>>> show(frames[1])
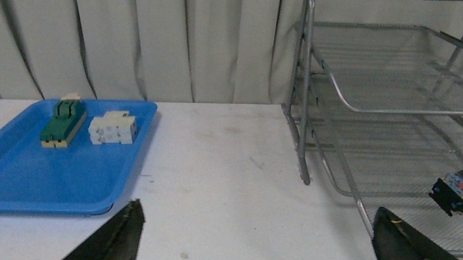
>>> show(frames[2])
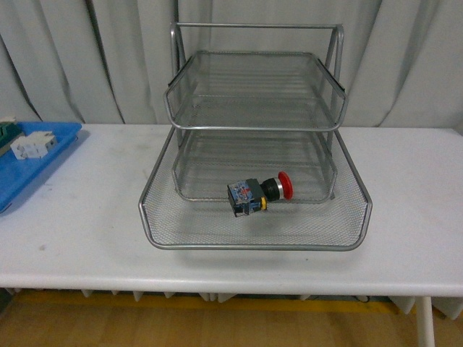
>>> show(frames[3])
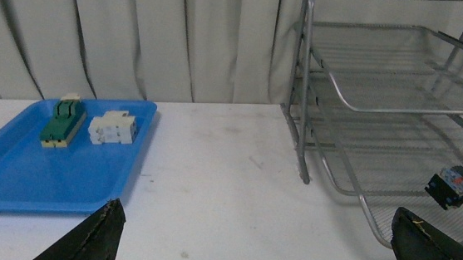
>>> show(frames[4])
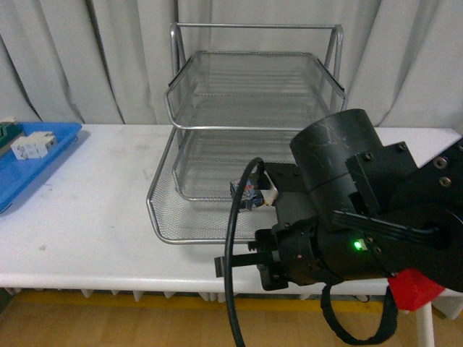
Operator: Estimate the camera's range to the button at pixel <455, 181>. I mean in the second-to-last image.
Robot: 32.5 centimeters
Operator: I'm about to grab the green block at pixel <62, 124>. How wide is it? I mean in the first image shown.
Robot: 5.4 centimeters
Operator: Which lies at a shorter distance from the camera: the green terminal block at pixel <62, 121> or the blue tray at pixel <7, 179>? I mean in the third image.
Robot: the blue tray
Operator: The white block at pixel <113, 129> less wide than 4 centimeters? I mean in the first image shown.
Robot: no
